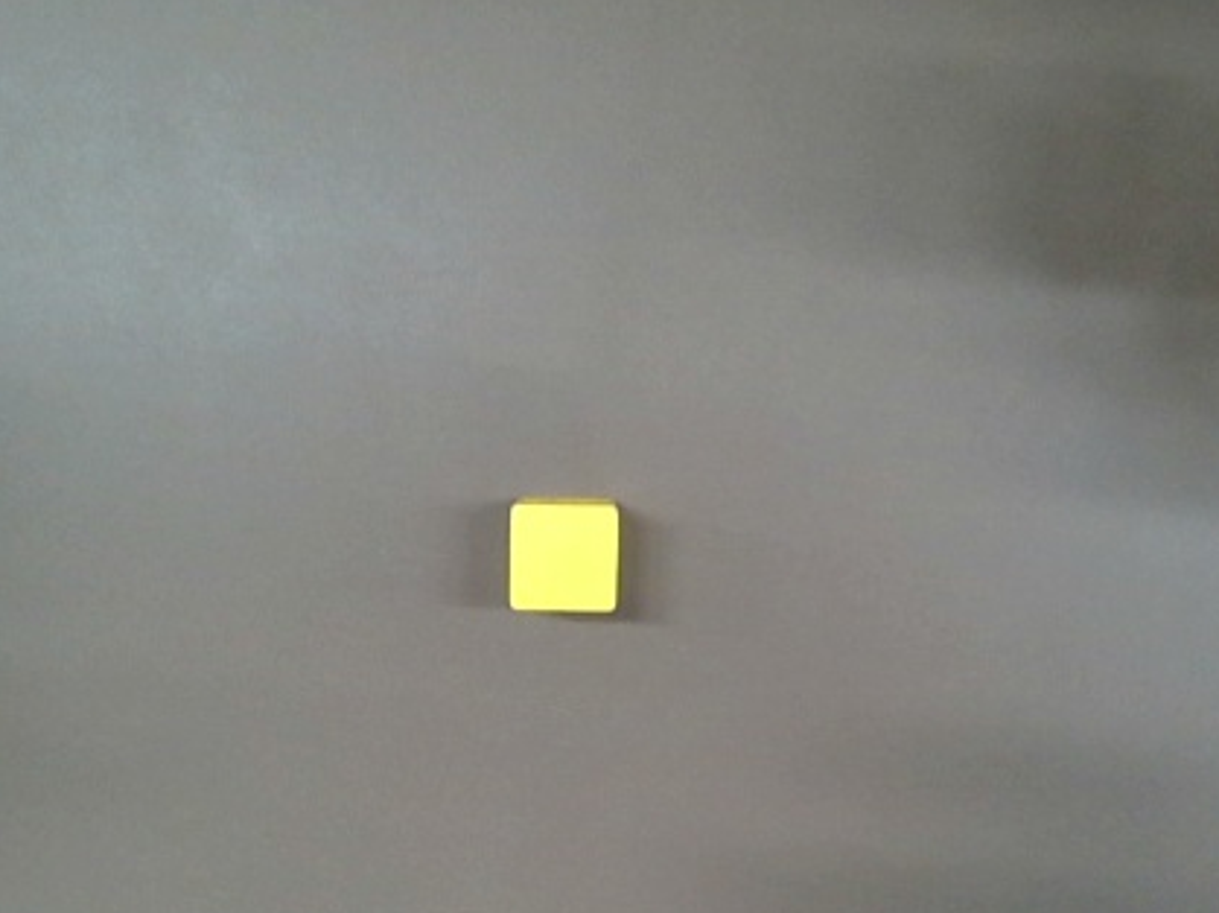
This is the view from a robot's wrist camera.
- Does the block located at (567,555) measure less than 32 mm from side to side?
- no
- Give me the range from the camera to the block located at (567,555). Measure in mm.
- around 521 mm
